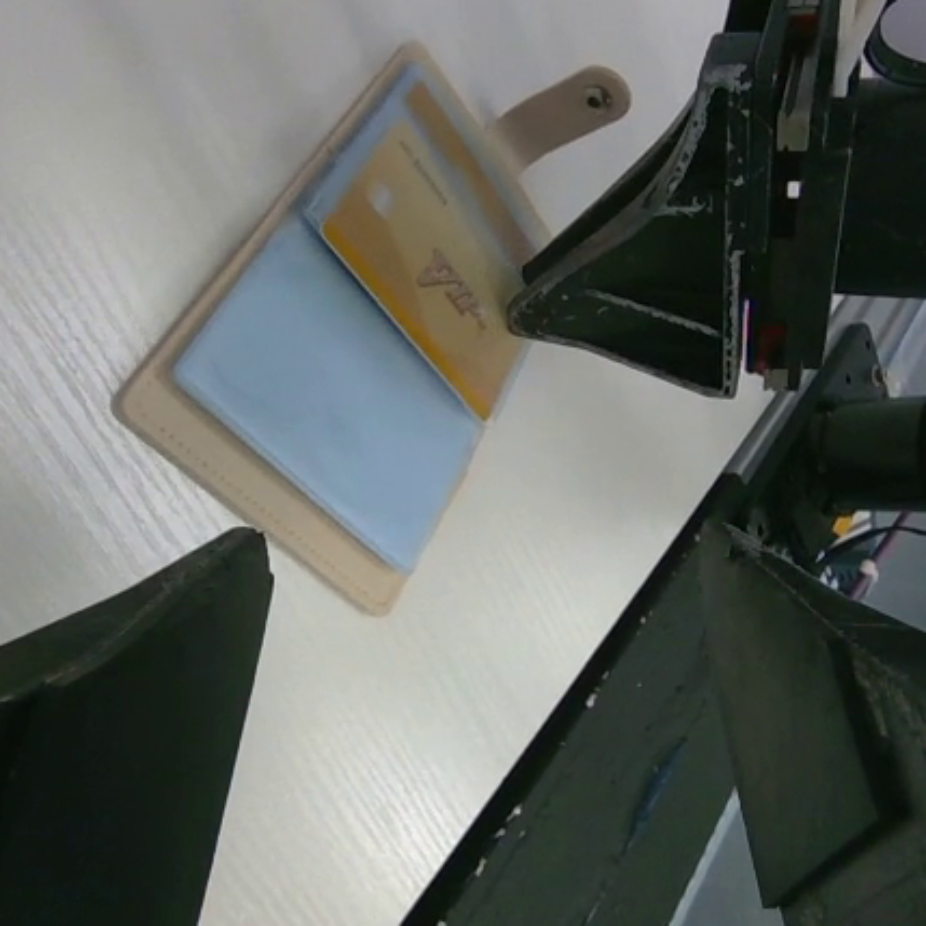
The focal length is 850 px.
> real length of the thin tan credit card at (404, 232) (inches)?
Best guess, 3.4 in.
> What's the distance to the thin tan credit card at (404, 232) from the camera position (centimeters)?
Estimated at 27.1 cm.
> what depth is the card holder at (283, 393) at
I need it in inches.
I'd estimate 9.3 in.
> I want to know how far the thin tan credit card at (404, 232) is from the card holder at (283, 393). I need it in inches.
About 2.8 in apart.
